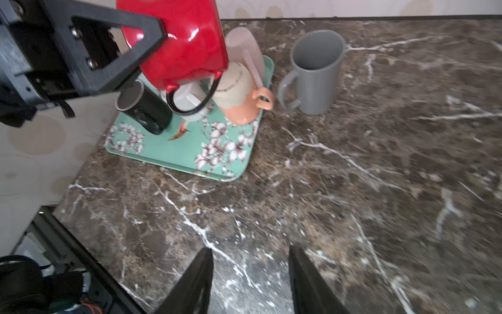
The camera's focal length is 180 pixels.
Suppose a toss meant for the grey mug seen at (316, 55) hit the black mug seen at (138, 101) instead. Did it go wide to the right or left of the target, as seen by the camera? Left
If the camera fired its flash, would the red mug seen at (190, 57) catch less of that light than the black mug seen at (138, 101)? No
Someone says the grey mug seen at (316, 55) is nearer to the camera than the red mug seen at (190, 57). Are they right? No
